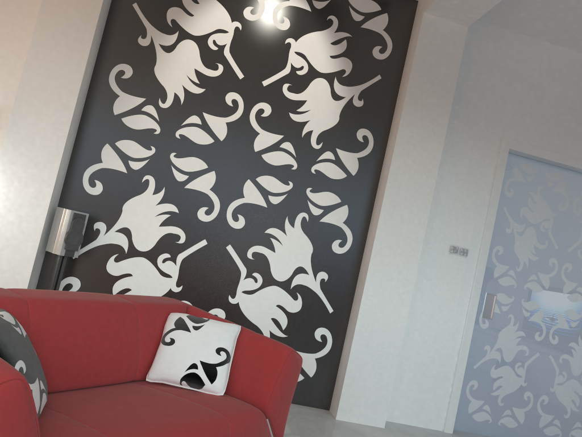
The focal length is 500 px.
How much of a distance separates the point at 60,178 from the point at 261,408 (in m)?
2.30

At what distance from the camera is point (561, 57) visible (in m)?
4.52

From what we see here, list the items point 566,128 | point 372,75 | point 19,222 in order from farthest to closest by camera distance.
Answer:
point 566,128 → point 372,75 → point 19,222

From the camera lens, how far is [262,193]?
4031 mm

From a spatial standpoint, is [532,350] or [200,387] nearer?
[200,387]

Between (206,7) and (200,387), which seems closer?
(200,387)

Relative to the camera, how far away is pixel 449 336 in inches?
167

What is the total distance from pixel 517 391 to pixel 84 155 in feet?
13.5

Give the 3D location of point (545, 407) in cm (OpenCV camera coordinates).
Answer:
(226, 168, 448)

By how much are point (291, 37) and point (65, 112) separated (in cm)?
185

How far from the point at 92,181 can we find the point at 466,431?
3.73 m

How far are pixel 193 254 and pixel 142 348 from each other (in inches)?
56.1

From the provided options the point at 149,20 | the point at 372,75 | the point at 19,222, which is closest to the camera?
the point at 19,222

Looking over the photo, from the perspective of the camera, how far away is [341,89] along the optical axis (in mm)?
4170

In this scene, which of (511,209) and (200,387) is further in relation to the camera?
(511,209)

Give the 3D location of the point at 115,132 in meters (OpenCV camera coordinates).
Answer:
(-1.34, -0.66, 3.86)

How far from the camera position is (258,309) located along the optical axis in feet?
13.1

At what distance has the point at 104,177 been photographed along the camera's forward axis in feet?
12.6

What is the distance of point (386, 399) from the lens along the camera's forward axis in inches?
155

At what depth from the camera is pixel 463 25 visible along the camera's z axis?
4145 millimetres

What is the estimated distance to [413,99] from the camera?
4.06m

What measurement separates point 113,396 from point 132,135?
224 cm

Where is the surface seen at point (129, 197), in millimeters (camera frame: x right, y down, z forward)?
(-1235, -163, 3863)
